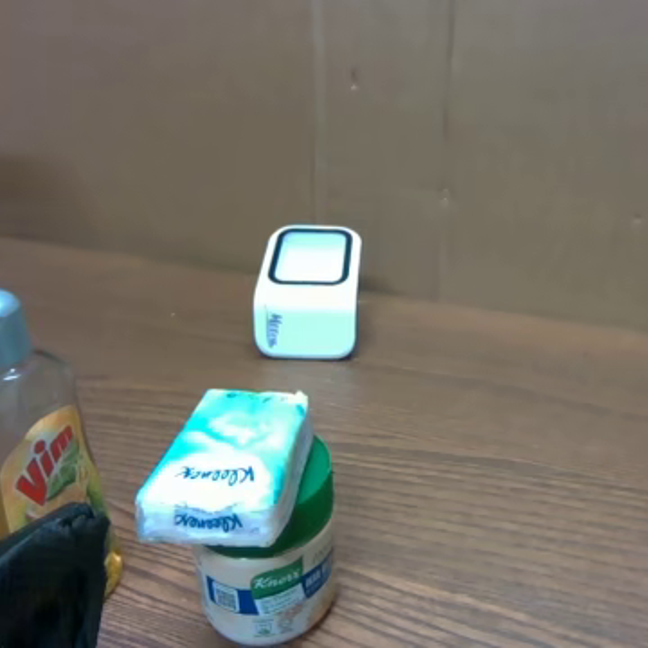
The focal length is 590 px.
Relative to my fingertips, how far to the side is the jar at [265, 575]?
My estimate is 6.3 centimeters to the left.
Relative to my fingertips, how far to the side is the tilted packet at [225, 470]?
My estimate is 7.1 centimeters to the left.
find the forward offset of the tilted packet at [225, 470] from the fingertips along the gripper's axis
Roughly 10.3 centimeters.
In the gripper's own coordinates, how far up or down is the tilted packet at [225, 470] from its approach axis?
Go 7.1 centimeters down.
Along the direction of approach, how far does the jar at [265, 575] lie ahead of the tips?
Around 10.8 centimeters forward.
